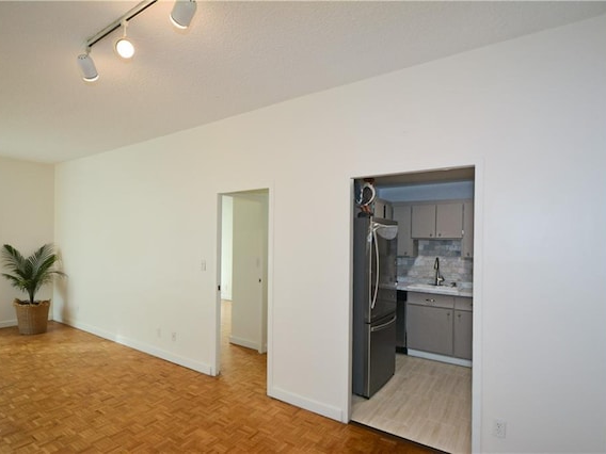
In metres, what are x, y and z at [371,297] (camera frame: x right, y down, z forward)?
(0.65, 0.67, 3.19)

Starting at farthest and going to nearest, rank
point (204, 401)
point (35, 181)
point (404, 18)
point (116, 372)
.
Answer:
point (35, 181) → point (116, 372) → point (204, 401) → point (404, 18)

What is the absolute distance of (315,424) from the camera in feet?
9.00

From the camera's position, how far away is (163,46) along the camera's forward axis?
2.22 metres

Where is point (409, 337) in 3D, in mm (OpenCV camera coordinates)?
(1435, 1499, 4577)

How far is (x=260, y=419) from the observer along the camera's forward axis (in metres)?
2.81

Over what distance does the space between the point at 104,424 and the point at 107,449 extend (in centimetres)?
38

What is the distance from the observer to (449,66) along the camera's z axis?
2437 mm

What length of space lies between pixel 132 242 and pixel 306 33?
3.77 meters

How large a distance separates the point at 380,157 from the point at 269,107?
130 cm

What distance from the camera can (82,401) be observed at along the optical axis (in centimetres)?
306

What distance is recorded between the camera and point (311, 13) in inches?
75.5

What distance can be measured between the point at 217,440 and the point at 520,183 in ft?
9.17

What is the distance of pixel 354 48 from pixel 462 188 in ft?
10.7

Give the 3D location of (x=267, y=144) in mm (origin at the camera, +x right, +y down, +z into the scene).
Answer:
(-360, -824, 3318)

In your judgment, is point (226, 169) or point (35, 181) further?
point (35, 181)

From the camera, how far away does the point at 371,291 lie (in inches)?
125

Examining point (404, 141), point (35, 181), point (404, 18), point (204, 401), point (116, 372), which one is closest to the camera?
point (404, 18)

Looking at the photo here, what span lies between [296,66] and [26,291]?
6.24 m

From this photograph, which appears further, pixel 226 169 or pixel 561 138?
pixel 226 169

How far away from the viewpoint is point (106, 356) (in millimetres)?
4227

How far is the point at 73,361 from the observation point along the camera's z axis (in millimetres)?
4037

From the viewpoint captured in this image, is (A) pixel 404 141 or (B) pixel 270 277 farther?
(B) pixel 270 277
